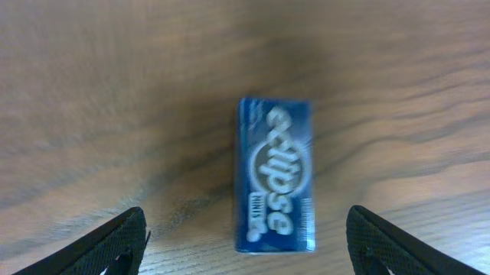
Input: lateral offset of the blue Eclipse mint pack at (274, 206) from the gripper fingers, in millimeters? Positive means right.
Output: 16
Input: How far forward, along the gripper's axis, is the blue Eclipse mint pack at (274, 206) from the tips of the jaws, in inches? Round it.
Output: 1
